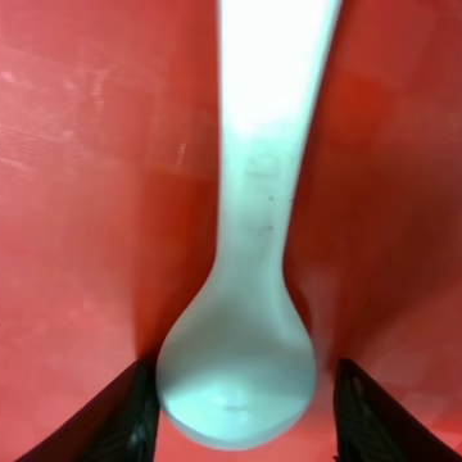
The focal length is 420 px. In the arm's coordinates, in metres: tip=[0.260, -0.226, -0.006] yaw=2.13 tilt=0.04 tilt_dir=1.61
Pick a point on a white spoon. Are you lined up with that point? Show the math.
White spoon: at (238, 363)
Going straight down, the gripper lands at: (244, 379)
Offset right in the image ≈ -0.002 m
Offset up in the image ≈ 0.012 m
Image right, in the arm's axes = (cos(yaw), sin(yaw)) = (cos(2.13), sin(2.13)) = (-0.531, 0.848)
Image up, in the arm's axes = (-sin(yaw), cos(yaw)) = (-0.848, -0.531)
Move = offset right × image right + offset up × image up = -0.002 × (-0.531, 0.848) + 0.012 × (-0.848, -0.531) = (-0.009, -0.008) m
New position = tip + move = (0.260, -0.226) + (-0.009, -0.008) = (0.251, -0.234) m
Distance to move = √((-0.009)² + (-0.008)²) = 0.012 m
Lined up (within 0.02 m)? 0.012 < 0.02, so yes
